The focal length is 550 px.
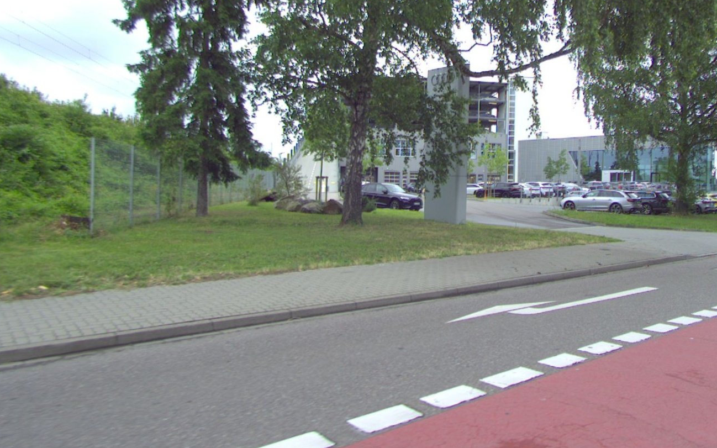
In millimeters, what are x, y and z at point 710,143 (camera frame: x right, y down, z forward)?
(17341, -3801, 26122)

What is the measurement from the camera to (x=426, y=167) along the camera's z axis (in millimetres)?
18503

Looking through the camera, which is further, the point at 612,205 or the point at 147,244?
the point at 612,205

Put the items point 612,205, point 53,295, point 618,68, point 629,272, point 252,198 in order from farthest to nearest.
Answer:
point 612,205, point 618,68, point 252,198, point 629,272, point 53,295

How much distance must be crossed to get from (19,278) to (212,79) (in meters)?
9.78

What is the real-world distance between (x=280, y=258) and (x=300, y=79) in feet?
20.2

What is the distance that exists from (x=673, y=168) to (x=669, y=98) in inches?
192

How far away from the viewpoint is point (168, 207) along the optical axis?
732 inches

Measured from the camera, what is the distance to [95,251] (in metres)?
10.4

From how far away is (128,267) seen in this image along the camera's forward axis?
8.96m

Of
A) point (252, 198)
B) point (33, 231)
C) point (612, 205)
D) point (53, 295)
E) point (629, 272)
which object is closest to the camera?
point (53, 295)

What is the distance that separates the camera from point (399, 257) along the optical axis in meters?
11.8

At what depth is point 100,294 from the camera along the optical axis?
736cm

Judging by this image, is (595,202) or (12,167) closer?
(12,167)

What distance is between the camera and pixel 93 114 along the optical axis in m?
38.4

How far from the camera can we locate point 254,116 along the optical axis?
18030 millimetres

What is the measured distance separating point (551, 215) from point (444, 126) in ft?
51.0

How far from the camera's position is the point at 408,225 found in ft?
57.3

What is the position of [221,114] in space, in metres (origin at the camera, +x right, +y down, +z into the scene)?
(-4.59, -3.55, 18.58)

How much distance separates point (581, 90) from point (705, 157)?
7760mm

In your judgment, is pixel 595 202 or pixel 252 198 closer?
pixel 252 198

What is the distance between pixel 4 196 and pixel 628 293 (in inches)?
615

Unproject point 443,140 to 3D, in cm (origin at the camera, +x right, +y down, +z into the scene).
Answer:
(283, -266, 1783)
